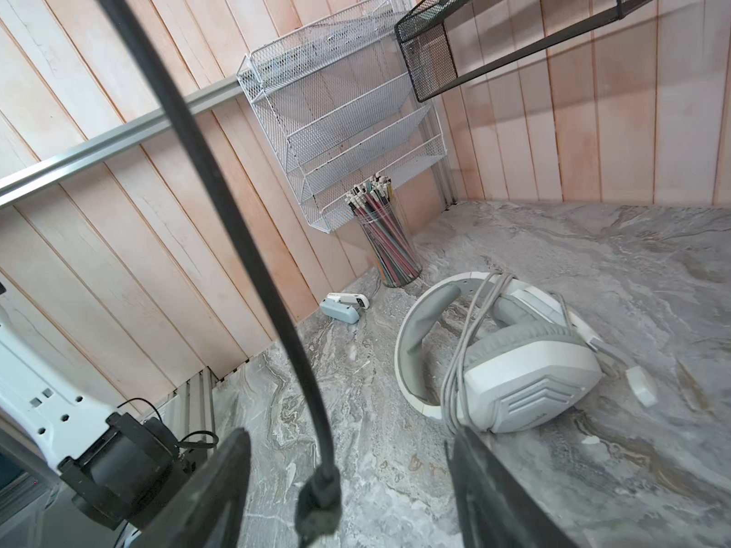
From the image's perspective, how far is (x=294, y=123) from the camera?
0.619 meters

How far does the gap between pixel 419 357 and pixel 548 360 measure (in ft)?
0.549

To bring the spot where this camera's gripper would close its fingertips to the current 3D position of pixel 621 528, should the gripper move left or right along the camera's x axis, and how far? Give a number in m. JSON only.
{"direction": "right", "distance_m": 0.184}

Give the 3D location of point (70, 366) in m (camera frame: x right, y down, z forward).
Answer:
(-0.550, 0.161, 0.544)

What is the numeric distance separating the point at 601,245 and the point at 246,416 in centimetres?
58.2

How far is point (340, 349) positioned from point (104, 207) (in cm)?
48.3

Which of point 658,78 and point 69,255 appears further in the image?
point 69,255

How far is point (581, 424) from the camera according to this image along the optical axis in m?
0.287

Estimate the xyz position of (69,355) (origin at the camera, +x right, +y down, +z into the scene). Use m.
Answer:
(-0.549, 0.142, 0.540)

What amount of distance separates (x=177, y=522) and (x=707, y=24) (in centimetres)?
63.7

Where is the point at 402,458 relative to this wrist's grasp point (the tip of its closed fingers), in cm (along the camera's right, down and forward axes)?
(4.4, 13.2, 23.1)

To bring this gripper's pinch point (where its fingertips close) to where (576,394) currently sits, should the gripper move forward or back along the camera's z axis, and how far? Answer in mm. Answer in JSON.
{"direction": "forward", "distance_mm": 154}

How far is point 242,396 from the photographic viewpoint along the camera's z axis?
526 millimetres

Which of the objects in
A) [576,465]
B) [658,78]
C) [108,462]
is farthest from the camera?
[658,78]

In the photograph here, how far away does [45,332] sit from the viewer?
51.6 cm

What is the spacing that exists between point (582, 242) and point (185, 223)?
2.277 ft

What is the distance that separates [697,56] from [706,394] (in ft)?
1.290

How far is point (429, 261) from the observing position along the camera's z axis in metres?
0.622

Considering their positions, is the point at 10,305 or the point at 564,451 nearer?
the point at 564,451

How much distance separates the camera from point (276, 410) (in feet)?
1.511

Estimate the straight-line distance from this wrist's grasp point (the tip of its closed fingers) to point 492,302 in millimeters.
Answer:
258

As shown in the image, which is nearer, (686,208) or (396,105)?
(686,208)

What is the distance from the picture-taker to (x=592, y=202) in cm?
58.7

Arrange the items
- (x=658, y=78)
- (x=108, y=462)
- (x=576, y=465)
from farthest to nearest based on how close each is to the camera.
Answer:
(x=658, y=78) → (x=108, y=462) → (x=576, y=465)

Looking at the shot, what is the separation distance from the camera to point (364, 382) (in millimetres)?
432

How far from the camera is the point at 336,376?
1.526 feet

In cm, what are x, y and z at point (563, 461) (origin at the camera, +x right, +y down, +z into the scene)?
(16.5, 14.7, 27.0)
